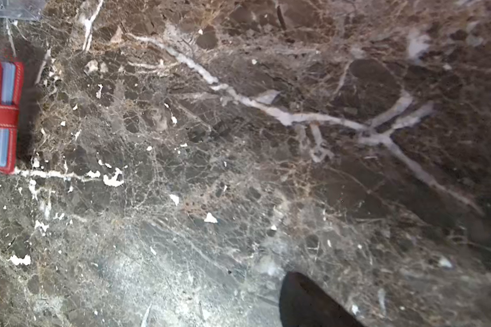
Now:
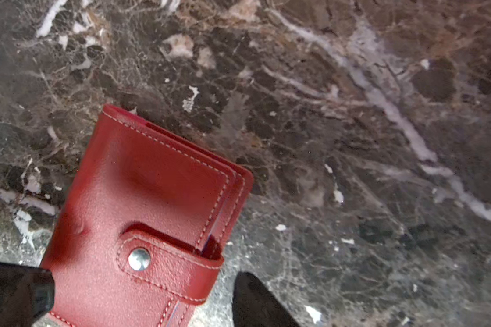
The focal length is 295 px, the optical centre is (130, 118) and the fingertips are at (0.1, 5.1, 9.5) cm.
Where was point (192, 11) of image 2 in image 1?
[95, 47]
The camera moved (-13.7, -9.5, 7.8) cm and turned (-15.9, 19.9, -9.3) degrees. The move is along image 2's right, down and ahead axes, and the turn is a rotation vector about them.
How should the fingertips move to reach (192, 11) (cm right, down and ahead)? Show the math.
In image 1: (95, 47)
Lens distortion: small
With the camera's turn undone = (95, 47) rotated by (15.9, -19.9, 9.3) degrees = (-7, -79)
Parallax in x = -7 − 192 = -199 px
Pixels from centre = -7 − 130 = -137 px
Depth = (focal length × move right − pixels from centre × move ahead) ÷ parallax = (295 × (-13.7) − (-137) × 7.8) ÷ (-199) = (-4041.5 − (-1068.6)) ÷ (-199) = -2972.9 ÷ (-199) = 14.9 cm
Right of the camera ≈ 3.1 cm
Down from the camera ≈ -5.0 cm
From the fingertips = (right, down, depth) − fingertips = (3.1, -5.0, 14.9) − (0.1, 5.1, 9.5) = (3.0, -10.1, 5.4) cm
Would the fingertips close on that exact spot? no
